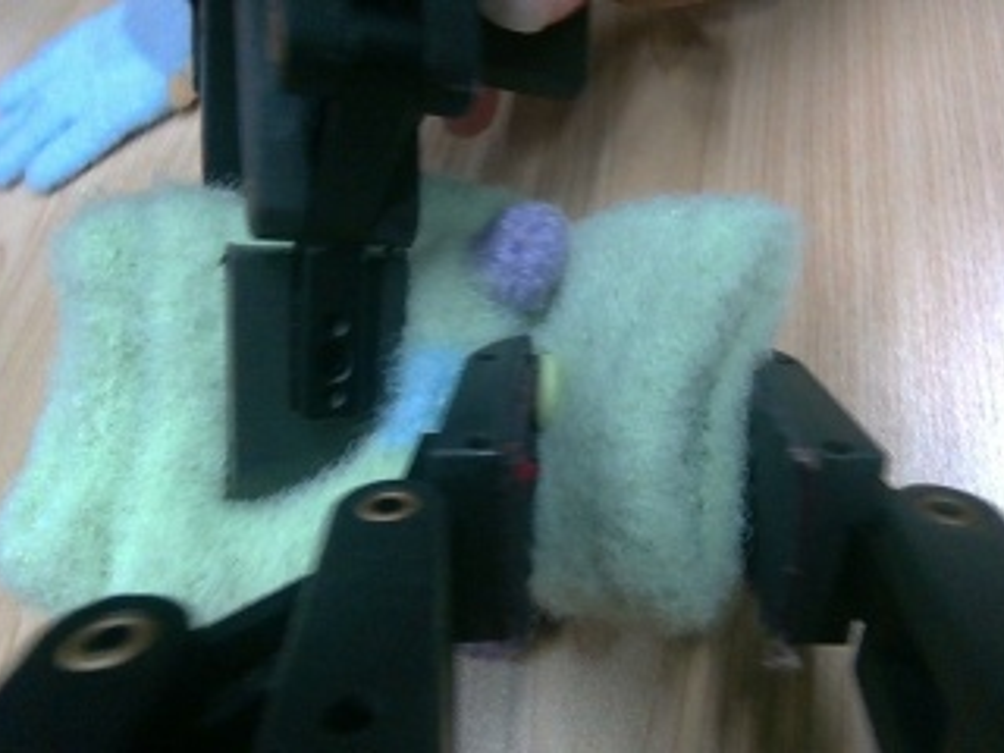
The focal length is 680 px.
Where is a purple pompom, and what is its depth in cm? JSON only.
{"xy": [525, 240], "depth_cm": 10.2}
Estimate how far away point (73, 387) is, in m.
0.10
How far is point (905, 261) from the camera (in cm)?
11.8
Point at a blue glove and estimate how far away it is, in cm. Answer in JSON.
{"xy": [83, 98], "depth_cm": 23.5}
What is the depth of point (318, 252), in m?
0.08
